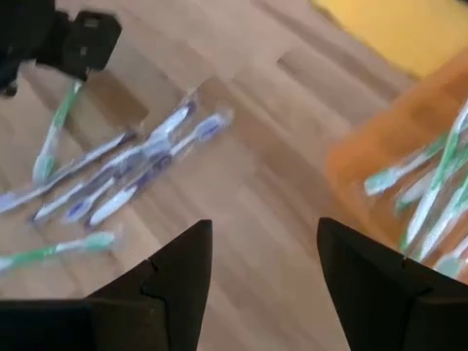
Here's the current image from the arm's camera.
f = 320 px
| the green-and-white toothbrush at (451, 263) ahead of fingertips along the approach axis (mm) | 130 |
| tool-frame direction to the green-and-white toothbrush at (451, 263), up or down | down |
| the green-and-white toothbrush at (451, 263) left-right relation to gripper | right |
